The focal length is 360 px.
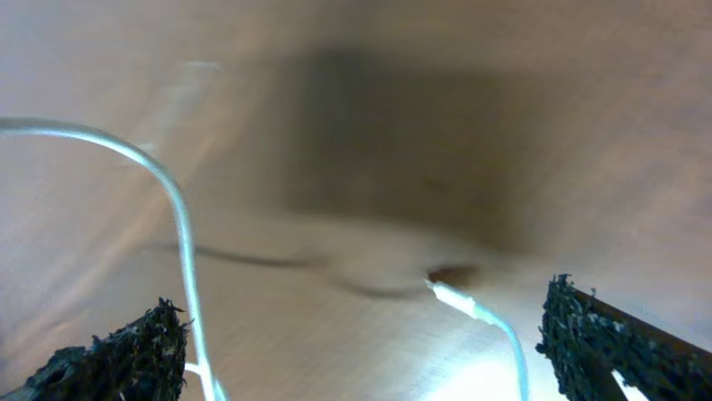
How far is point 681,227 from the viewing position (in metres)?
0.130

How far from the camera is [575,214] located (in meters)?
0.143

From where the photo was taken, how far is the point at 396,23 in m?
0.171

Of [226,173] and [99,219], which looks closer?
[226,173]

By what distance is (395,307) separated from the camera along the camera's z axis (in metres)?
0.167

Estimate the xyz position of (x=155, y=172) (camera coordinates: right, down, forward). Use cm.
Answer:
(-12.2, -1.7, 22.2)

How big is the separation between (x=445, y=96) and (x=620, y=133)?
0.069m

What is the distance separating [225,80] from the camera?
20.6 cm

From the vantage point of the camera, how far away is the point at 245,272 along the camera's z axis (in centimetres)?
19.7

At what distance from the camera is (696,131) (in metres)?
0.130

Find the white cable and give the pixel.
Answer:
(181, 223)

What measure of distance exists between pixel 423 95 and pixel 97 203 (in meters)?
0.223

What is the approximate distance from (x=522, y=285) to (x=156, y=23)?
0.255m

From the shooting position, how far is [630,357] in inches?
2.60

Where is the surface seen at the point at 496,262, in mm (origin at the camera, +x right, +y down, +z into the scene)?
(61, 27, 152)

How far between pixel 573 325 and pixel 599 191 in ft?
0.268

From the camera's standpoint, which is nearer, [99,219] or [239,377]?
[239,377]

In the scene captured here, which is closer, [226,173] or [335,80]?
[335,80]
